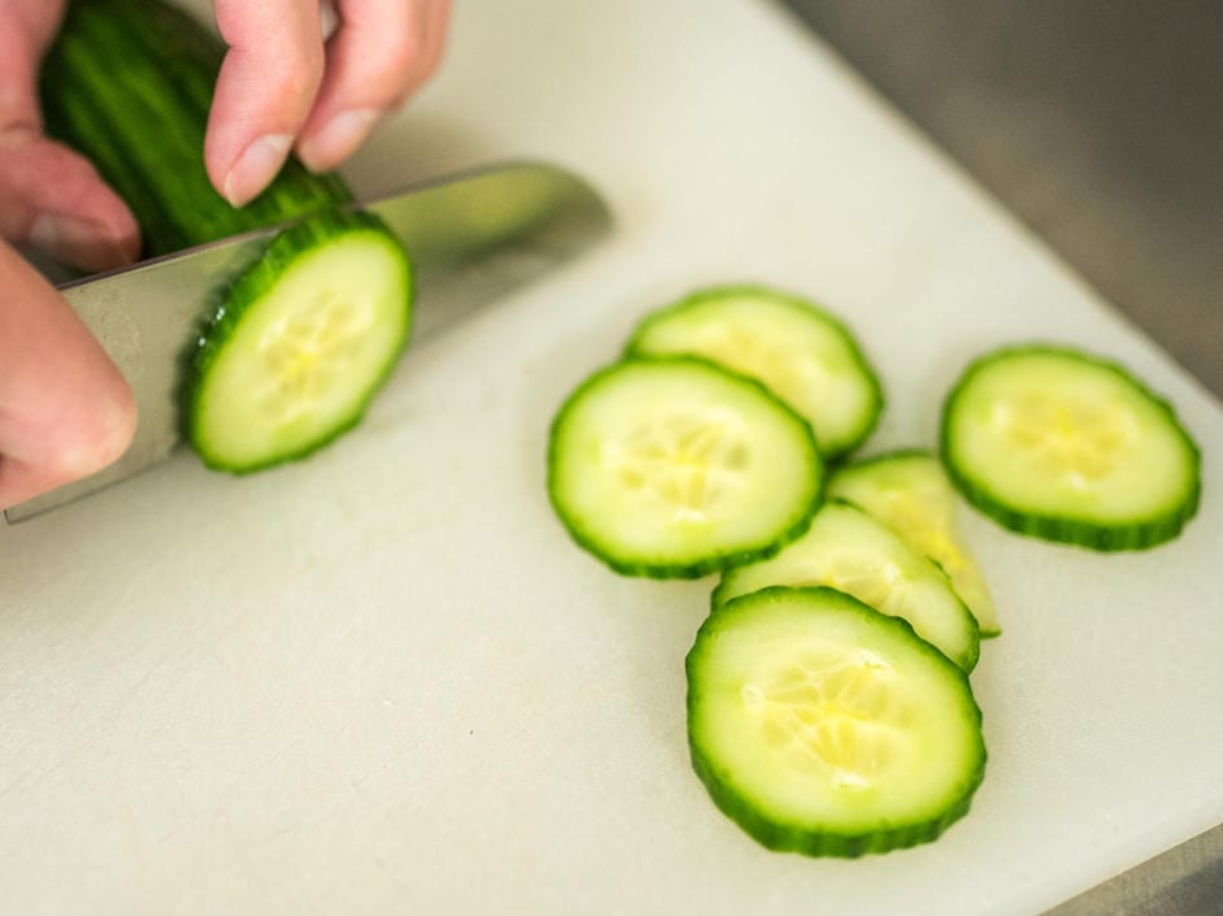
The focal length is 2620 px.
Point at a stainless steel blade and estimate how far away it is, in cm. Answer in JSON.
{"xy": [436, 231], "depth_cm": 47.0}
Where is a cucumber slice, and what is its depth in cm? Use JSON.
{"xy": [829, 725], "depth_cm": 40.1}
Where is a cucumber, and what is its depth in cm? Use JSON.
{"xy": [287, 294], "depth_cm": 43.7}
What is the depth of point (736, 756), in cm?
40.2
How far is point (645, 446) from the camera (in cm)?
44.2
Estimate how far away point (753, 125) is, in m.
0.53
